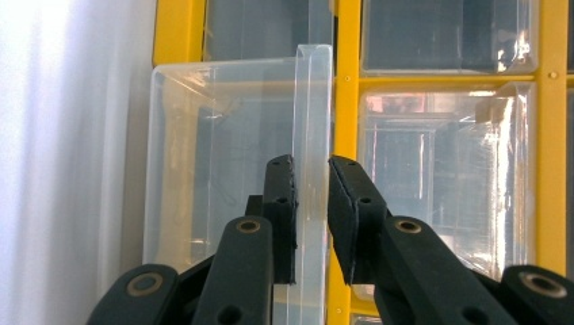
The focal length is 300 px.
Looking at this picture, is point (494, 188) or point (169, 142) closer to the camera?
point (494, 188)

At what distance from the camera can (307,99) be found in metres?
0.096

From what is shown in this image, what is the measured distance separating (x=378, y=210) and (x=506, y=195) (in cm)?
11.0

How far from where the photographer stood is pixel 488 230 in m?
0.145

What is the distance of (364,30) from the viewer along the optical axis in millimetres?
162

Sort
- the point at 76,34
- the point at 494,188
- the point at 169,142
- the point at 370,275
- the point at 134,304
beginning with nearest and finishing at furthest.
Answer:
the point at 134,304, the point at 370,275, the point at 76,34, the point at 494,188, the point at 169,142

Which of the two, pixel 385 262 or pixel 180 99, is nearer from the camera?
pixel 385 262

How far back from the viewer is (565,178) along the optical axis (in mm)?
135

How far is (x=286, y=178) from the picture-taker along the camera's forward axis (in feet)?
0.276

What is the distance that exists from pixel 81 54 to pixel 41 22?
1.8 centimetres

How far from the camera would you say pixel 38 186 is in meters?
0.111

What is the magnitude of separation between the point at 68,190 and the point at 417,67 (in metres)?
0.177

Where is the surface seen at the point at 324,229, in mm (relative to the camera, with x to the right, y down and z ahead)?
(12, 21, 93)

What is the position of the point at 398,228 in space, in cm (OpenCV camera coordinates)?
(2.6, 1.5, 6.8)

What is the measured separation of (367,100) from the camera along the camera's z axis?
161 mm

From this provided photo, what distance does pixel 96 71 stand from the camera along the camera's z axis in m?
0.135

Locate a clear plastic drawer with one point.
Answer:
[230, 163]

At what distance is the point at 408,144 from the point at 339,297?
0.088 m
